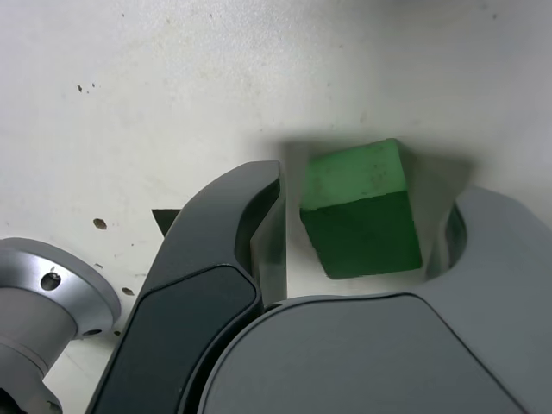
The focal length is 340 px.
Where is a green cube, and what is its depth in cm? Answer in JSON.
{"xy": [355, 206], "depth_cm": 11.9}
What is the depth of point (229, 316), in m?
0.065
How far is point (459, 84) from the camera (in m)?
0.126
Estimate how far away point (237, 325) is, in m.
0.065
